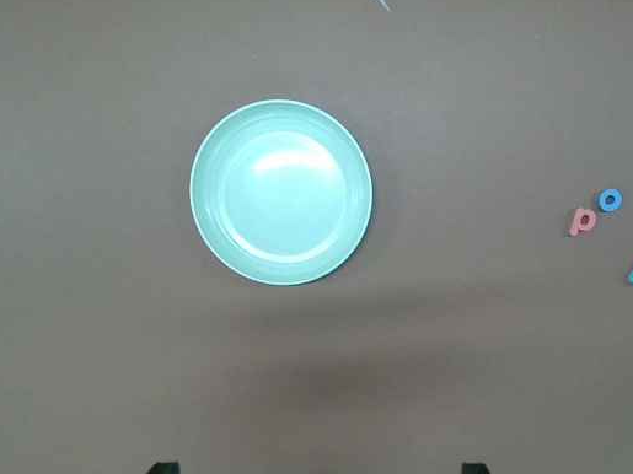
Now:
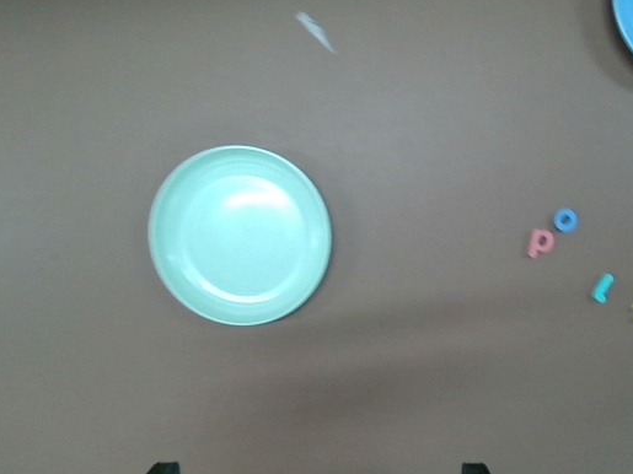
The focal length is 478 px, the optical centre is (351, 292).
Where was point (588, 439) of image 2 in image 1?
[610, 421]
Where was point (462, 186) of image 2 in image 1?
[509, 158]
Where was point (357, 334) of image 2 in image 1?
[390, 302]
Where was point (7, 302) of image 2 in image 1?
[39, 247]
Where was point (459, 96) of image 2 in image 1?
[513, 65]
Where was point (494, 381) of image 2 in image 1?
[523, 358]
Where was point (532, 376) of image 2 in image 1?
[561, 355]
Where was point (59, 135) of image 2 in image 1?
[101, 78]
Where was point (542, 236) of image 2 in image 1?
[585, 215]
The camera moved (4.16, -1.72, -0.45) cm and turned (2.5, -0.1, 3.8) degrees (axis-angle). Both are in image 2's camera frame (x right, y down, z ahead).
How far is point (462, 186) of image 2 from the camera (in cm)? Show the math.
In image 1: (509, 158)
Lens distortion: small
Without the rotation = (509, 158) rotated by (-2.5, 0.1, -3.8) degrees = (500, 170)
Parallax in x = 500 − 462 = 38 px
Pixels from centre = 500 − 351 = 149 px
Depth = (focal length × move right − pixels from centre × move ahead) ÷ parallax = (478 × 4.16 − 149 × (-0.45)) ÷ 38 = (1988.48 − (-67.05)) ÷ 38 = 2055.53 ÷ 38 = 54.1 cm
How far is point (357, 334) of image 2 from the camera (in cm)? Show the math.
In image 1: (390, 302)
Lens distortion: small
Without the rotation = (390, 302) rotated by (-2.5, 0.1, -3.8) degrees = (392, 320)
Parallax in x = 392 − 357 = 35 px
Pixels from centre = 392 − 351 = 41 px
Depth = (focal length × move right − pixels from centre × move ahead) ÷ parallax = (478 × 4.16 − 41 × (-0.45)) ÷ 35 = (1988.48 − (-18.45)) ÷ 35 = 2006.93 ÷ 35 = 57.3 cm
